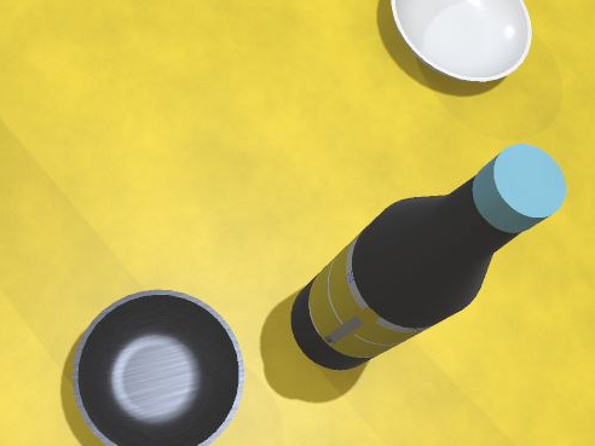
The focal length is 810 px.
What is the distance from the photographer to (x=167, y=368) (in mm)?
470

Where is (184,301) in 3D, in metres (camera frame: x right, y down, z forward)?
(-0.065, 0.045, 0.469)

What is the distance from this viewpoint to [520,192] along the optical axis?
11.86 inches

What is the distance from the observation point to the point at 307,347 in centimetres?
48.9

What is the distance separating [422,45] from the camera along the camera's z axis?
0.602m

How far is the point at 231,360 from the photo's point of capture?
46.8cm

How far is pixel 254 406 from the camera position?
481mm

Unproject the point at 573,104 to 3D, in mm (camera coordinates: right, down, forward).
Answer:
(213, -91, 627)

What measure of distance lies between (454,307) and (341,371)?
0.474 ft

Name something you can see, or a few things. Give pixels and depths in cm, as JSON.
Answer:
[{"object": "bottle", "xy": [422, 260], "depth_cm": 35.5}, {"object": "bowl", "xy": [157, 375], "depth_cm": 46.7}]

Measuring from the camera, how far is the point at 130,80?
0.531m

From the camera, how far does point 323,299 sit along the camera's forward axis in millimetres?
443

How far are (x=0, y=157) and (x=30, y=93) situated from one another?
0.048 m
